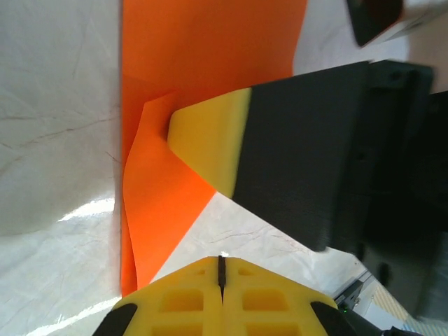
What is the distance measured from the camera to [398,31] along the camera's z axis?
0.365 feet

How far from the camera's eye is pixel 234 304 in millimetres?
63

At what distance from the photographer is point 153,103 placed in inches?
4.10

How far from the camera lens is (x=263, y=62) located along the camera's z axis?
13.7cm

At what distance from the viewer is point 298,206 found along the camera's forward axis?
83 mm

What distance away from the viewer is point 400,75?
82 mm

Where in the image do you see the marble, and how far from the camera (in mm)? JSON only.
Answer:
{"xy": [56, 105], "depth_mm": 83}

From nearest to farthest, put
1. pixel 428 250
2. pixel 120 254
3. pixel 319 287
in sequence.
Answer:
pixel 428 250 < pixel 120 254 < pixel 319 287

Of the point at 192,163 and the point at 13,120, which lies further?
the point at 192,163

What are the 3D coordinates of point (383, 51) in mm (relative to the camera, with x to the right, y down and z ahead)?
(137, -99, 228)

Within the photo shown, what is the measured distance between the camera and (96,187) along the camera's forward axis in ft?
0.329

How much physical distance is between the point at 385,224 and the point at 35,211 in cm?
11.2

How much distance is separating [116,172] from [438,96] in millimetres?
110

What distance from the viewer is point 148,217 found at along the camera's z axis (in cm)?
12.1

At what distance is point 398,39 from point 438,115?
0.211m

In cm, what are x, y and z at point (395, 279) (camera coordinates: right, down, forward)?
(4.8, 3.0, 7.4)

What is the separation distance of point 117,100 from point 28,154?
0.105 ft

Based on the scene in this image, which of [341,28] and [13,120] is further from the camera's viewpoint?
[341,28]
